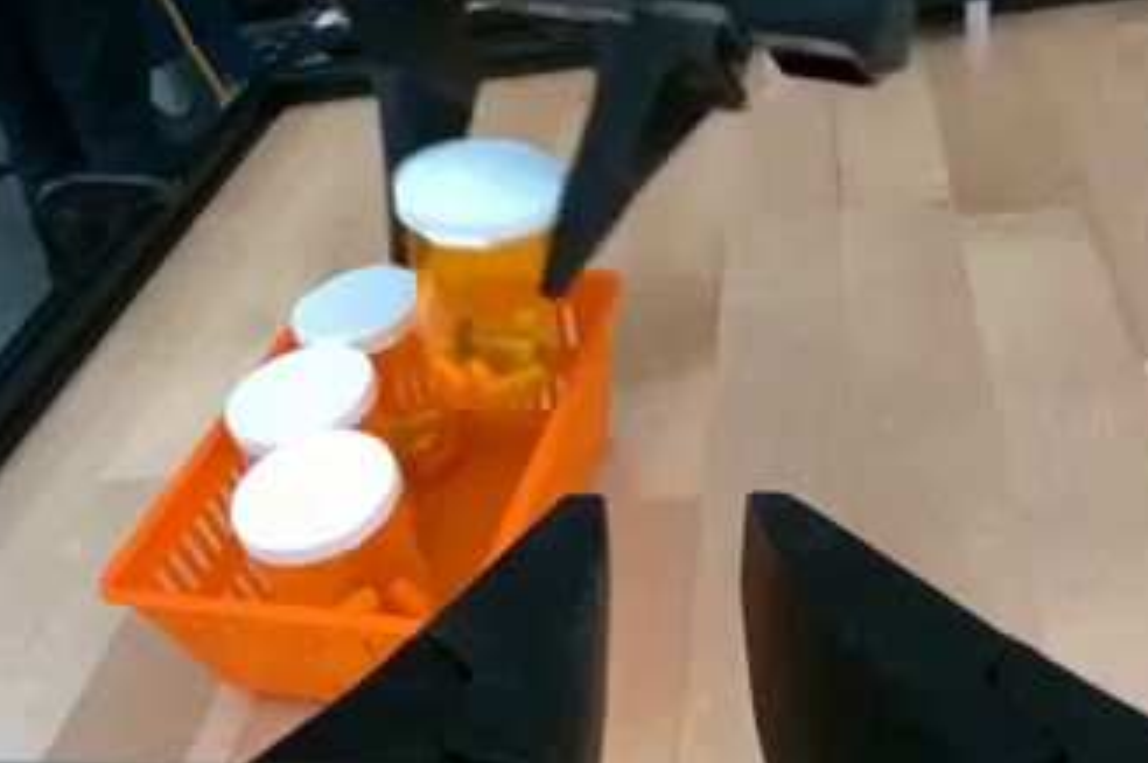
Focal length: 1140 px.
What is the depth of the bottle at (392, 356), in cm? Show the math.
Physical span ≈ 7.0 cm
Endpoints: (333, 279), (456, 440)
Span in the image = √((456 - 333)² + (440 - 279)²) = 203 px
Depth = focal length × physical span / span in the image = 1140 × 7.0 / 203 = 39.3 cm
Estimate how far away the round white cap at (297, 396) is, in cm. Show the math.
Physical span ≈ 4.7 cm
Endpoints: (225, 420), (371, 372)
Span in the image = √((371 - 225)² + (420 - 372)²) = 154 px
Depth = focal length × physical span / span in the image = 1140 × 4.7 / 154 = 34.8 cm
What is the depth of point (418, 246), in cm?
31.6
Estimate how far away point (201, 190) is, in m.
0.613
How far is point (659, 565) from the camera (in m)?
0.342
